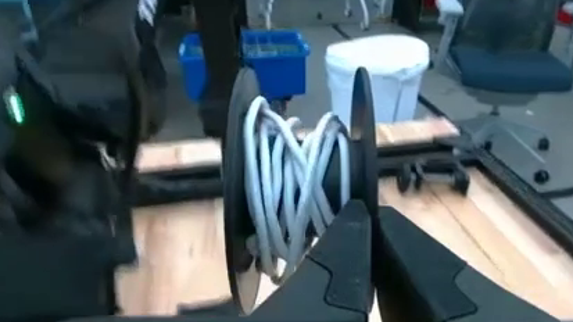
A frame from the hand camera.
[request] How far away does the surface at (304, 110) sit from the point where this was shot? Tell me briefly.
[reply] The depth of the surface at (304, 110) is 103.6 inches.
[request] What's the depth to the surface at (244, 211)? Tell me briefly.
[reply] The depth of the surface at (244, 211) is 5.0 inches.
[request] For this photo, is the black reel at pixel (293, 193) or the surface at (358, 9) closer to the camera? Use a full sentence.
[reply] Comparing how far the black reel at pixel (293, 193) and the surface at (358, 9) are from the camera, the nearer is the black reel at pixel (293, 193).
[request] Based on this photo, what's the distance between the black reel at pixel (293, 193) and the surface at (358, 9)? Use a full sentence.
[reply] The surface at (358, 9) lies at a distance from the black reel at pixel (293, 193) of about 203.1 inches.
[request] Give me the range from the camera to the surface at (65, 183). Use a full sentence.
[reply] The distance between the lens and the surface at (65, 183) is 9.8 inches.
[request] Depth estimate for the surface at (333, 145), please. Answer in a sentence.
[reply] The distance between the camera and the surface at (333, 145) comes out to 5.1 inches.
